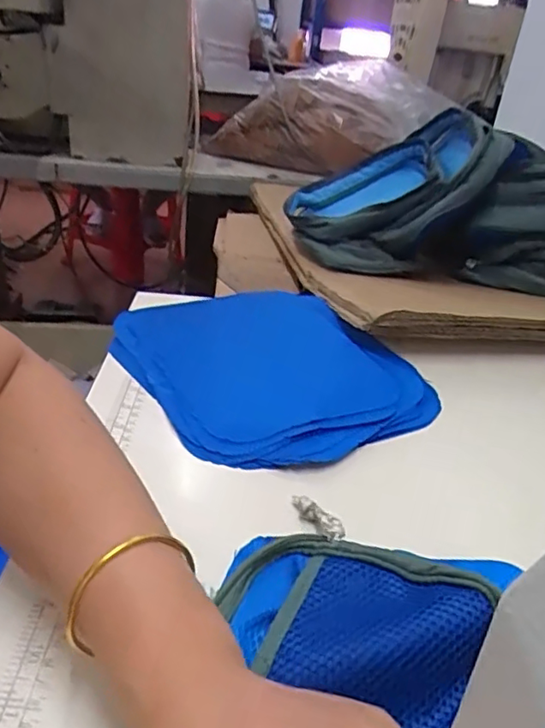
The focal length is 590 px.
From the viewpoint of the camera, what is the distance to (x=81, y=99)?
1.08 metres

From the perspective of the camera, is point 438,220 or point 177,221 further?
point 177,221

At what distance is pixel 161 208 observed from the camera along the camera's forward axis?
249.8cm

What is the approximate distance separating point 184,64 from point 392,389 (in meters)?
0.85

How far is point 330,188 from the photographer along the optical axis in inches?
34.93

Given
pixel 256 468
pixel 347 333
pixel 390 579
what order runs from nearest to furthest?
pixel 390 579, pixel 256 468, pixel 347 333

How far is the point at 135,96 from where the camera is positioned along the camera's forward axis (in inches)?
42.07

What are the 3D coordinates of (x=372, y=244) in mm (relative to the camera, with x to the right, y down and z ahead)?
(121, -144, 722)

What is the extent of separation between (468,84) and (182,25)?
3.996 feet

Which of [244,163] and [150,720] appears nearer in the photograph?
[150,720]

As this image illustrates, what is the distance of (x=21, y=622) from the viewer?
30.0 cm

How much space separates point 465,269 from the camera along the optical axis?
0.79 metres

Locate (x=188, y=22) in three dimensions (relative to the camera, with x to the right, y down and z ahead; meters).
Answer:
(-0.144, -0.587, 1.032)

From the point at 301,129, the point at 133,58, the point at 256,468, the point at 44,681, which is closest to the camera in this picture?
the point at 44,681

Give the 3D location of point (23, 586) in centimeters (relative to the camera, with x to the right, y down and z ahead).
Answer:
(-13.1, 11.8, 30.9)

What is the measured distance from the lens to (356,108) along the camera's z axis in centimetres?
119.8

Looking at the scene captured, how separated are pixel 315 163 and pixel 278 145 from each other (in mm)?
84

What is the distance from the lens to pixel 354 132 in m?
1.23

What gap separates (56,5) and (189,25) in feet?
0.73

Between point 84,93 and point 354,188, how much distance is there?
540 millimetres

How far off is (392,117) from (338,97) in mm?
115

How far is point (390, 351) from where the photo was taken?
57.2 cm

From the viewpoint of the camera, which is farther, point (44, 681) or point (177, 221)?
point (177, 221)
